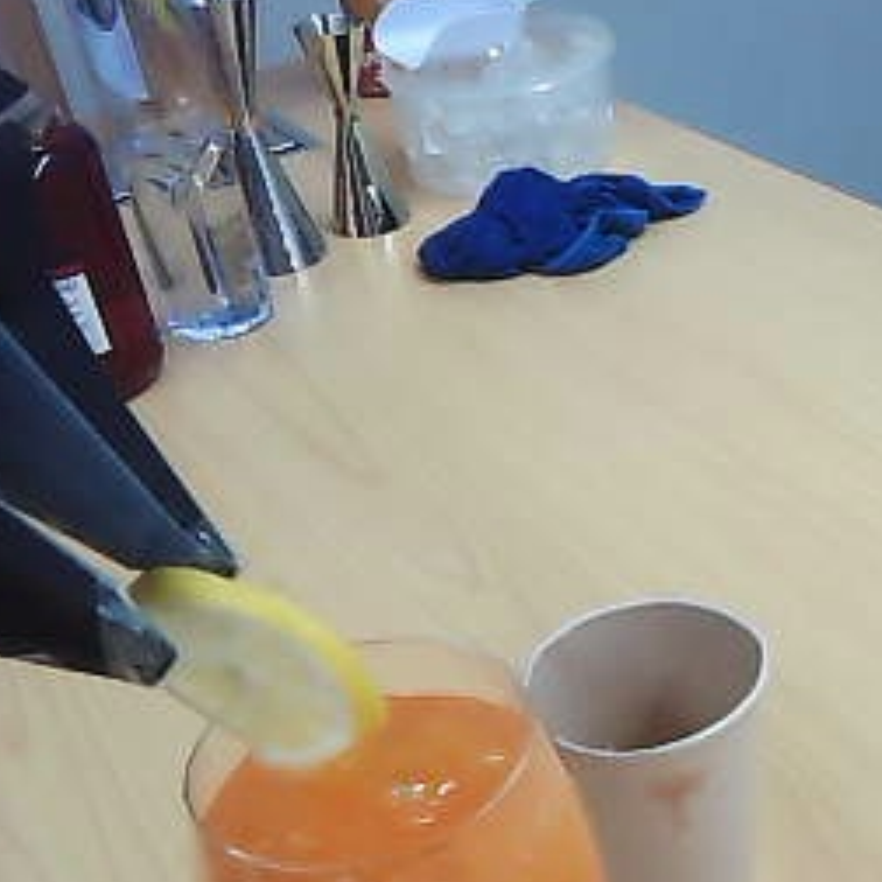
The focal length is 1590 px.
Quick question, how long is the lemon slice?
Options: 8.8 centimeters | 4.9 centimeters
4.9 centimeters
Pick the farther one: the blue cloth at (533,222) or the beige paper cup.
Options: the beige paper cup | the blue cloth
the blue cloth
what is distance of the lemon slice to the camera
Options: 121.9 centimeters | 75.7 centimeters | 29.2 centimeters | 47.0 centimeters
29.2 centimeters
